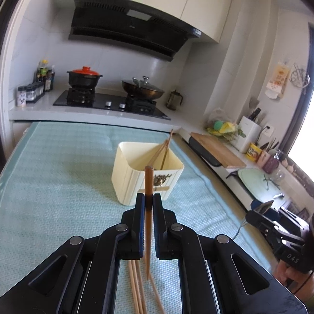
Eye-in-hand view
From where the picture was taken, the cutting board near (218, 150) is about 74.8 centimetres away.
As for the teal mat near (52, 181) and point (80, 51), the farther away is point (80, 51).
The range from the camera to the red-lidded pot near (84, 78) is 73.2 centimetres.
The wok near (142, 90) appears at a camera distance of 87.8 centimetres.
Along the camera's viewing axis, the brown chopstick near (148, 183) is 13.0 centimetres out.
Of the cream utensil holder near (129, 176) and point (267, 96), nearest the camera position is the cream utensil holder near (129, 176).
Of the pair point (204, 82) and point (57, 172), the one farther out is point (204, 82).
